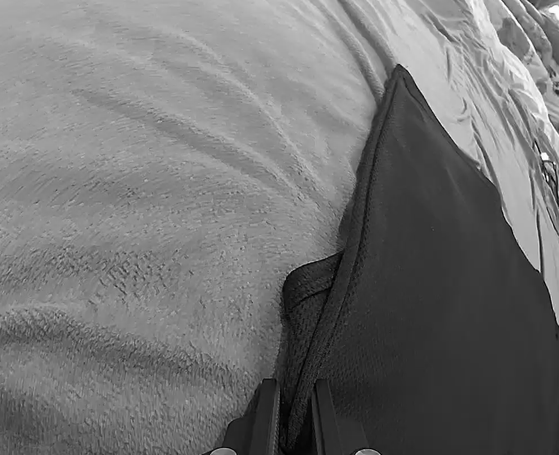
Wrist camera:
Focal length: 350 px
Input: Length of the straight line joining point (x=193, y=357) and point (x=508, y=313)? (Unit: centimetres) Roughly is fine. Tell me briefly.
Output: About 26 centimeters apart.
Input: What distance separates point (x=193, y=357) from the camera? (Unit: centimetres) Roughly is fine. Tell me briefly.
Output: About 9 centimeters from the camera.
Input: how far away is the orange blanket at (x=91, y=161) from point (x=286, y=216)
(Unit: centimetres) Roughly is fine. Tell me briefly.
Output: 8 centimeters
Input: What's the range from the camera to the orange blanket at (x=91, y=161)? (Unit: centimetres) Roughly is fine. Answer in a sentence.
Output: The orange blanket at (x=91, y=161) sits about 10 centimeters away.
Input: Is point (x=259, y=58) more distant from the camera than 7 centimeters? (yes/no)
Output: yes
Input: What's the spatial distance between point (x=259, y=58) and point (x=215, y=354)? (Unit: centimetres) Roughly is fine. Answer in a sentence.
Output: They're about 15 centimeters apart.
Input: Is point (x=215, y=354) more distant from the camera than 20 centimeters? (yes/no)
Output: no
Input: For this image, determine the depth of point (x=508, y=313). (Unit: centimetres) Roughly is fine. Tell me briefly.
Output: 23 centimeters or so.
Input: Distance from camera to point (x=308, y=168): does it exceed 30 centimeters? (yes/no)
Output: no
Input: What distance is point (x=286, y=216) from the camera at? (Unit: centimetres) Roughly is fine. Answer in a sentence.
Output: That's 14 centimeters.
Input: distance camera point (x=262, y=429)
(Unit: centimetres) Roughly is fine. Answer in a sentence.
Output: It's roughly 8 centimeters from the lens.
